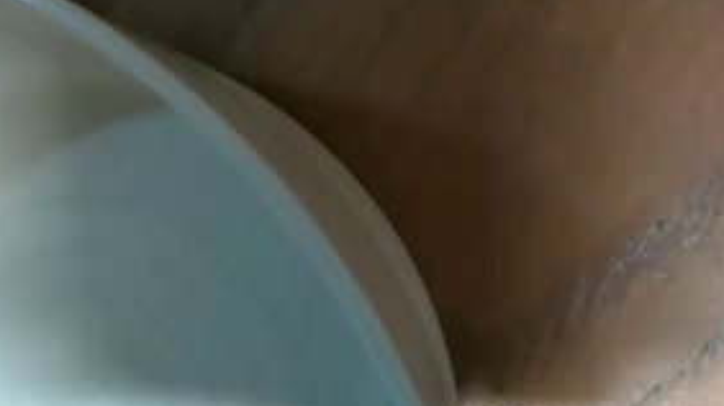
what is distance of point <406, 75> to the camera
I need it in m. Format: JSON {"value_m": 0.103}
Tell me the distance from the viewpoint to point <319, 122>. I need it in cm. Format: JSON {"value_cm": 10.7}
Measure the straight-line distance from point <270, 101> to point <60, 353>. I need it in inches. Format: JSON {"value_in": 1.9}
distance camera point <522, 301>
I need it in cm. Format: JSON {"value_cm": 10.7}
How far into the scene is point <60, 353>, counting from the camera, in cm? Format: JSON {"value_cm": 12.3}
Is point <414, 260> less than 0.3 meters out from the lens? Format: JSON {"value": true}
